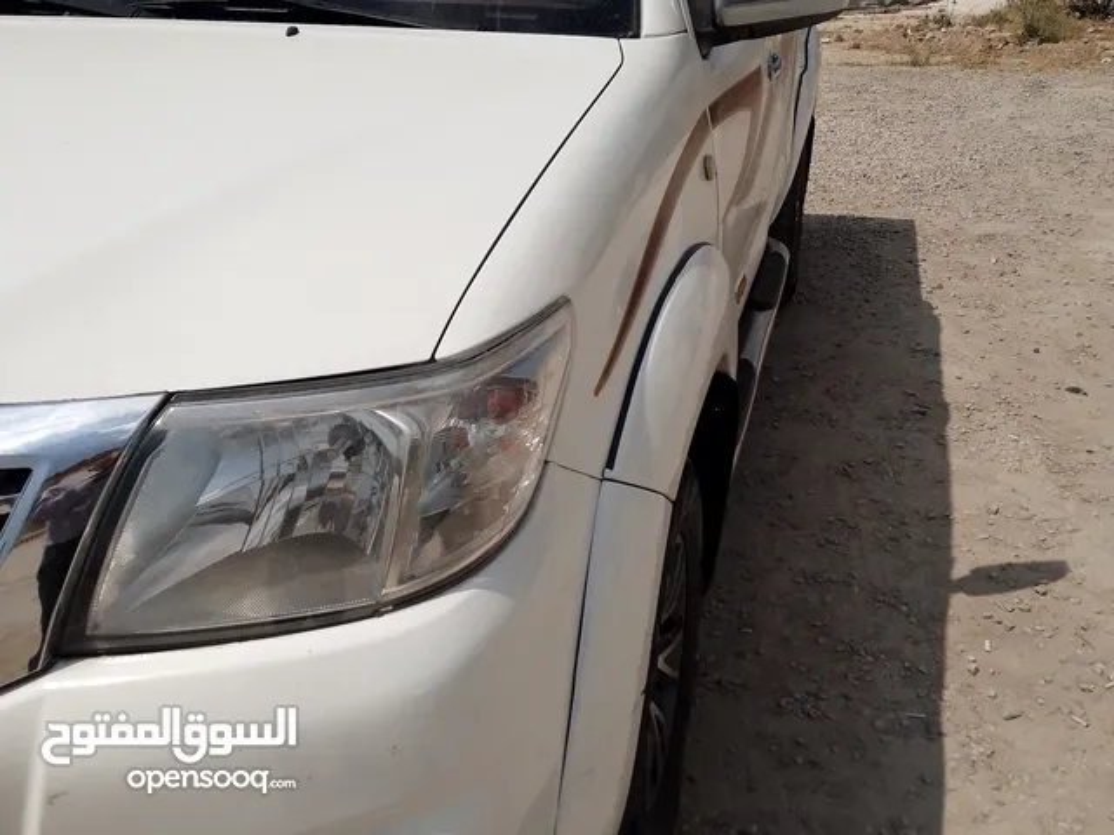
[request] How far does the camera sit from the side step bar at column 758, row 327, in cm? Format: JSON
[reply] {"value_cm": 473.4}
